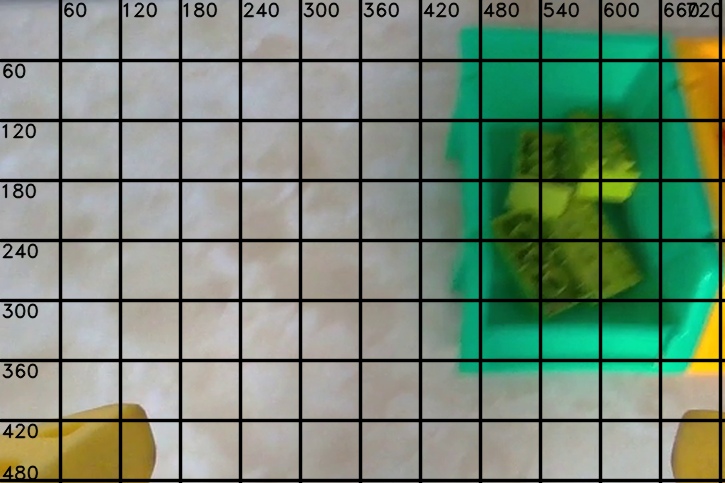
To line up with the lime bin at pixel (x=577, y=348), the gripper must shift right.
